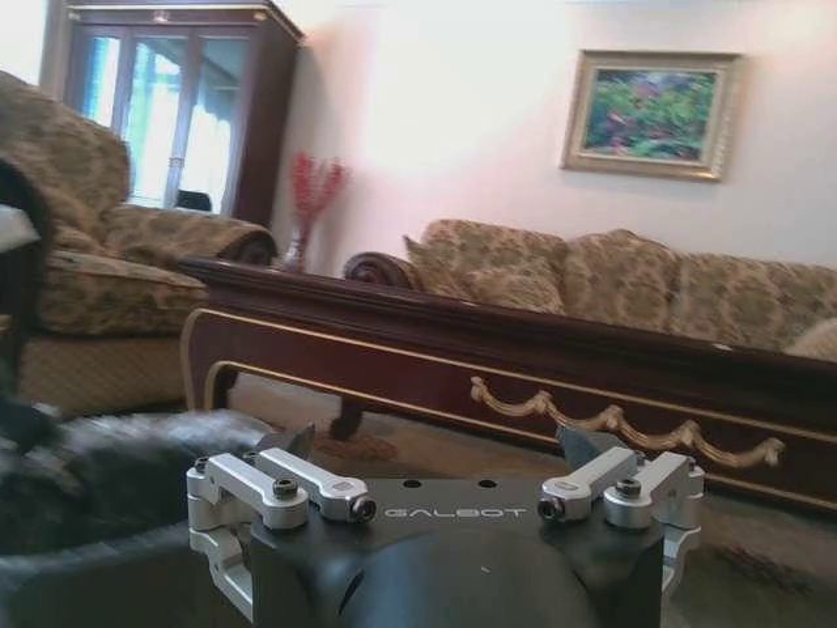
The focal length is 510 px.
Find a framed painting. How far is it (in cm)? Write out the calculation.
Pixel: (650, 114)
Edges: (571, 104), (739, 119)
Size in the image = √((739 − 571)² + (119 − 104)²) = 169 px
Physical size ≈ 83.5 cm
Distance = focal length × physical size ÷ size in the image = 510 × 83.5 ÷ 169 = 252.0 cm
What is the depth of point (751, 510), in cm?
166.2
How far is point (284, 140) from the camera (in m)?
3.362
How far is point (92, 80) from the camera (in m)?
3.403
